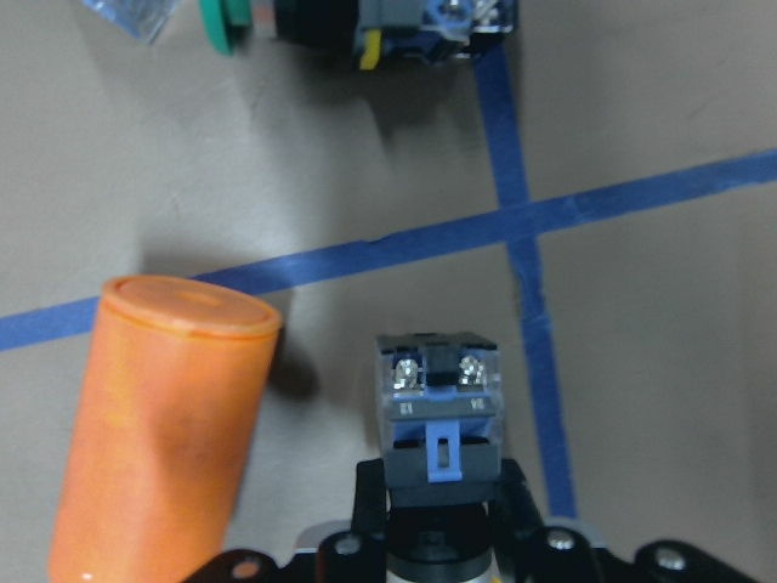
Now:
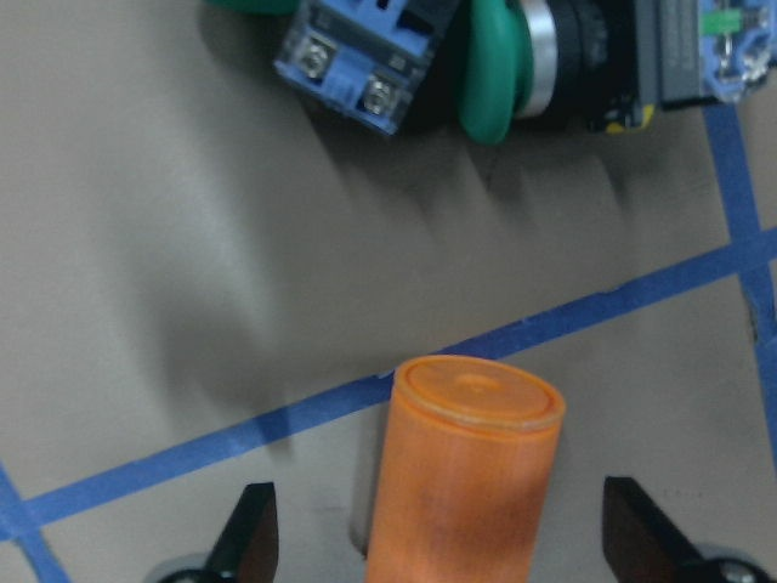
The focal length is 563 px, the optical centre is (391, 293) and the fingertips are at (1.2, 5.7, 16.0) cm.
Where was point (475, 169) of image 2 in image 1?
[241, 95]
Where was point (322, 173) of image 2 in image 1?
[85, 77]
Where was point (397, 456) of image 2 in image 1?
[97, 350]
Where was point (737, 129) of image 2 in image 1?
[509, 94]
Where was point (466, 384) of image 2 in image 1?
[185, 297]
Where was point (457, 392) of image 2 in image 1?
[169, 300]
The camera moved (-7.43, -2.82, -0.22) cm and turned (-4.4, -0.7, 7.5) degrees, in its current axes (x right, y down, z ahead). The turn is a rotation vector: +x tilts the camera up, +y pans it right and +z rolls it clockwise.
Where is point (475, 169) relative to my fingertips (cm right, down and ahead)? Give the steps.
In image 1: (241, 95)
Lens distortion: small
Without the rotation = (241, 95) rotated by (4.4, 0.7, -7.5) degrees = (216, 68)
Shift in x = 216 − 475 = -259 px
Pixels from centre = 216 − 391 = -175 px
Depth = (focal length × move right − pixels from centre × move ahead) ÷ shift = (563 × (-7.43) − (-175) × (-0.22)) ÷ (-259) = (-4183.09 − 38.5) ÷ (-259) = -4221.59 ÷ (-259) = 16.3 cm
Right of the camera = (x − centre x) × depth ÷ focal length = (475 − 391) × 16.3 ÷ 563 = 2.4 cm
Down from the camera = (y − centre y) × depth ÷ focal length = (169 − 293) × 16.3 ÷ 563 = -3.6 cm
From the fingertips = (right, down, depth) − fingertips = (2.4, -3.6, 16.3) − (1.2, 5.7, 16.0) = (1.2, -9.3, 0.3) cm
Between the fingers? no
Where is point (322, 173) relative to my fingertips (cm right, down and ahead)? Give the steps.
In image 1: (85, 77)
Lens distortion: small
Without the rotation = (85, 77) rotated by (4.4, 0.7, -7.5) degrees = (56, 71)
Shift in x = 56 − 322 = -266 px
Pixels from centre = 56 − 391 = -335 px
Depth = (focal length × move right − pixels from centre × move ahead) ÷ shift = (563 × (-7.43) − (-335) × (-0.22)) ÷ (-266) = (-4183.09 − 73.7) ÷ (-266) = -4256.79 ÷ (-266) = 16.0 cm
Right of the camera = (x − centre x) × depth ÷ focal length = (322 − 391) × 16.0 ÷ 563 = -2.0 cm
Down from the camera = (y − centre y) × depth ÷ focal length = (173 − 293) × 16.0 ÷ 563 = -3.4 cm
From the fingertips = (right, down, depth) − fingertips = (-2.0, -3.4, 16.0) − (1.2, 5.7, 16.0) = (-3.2, -9.1, 0.0) cm
Between the fingers? no
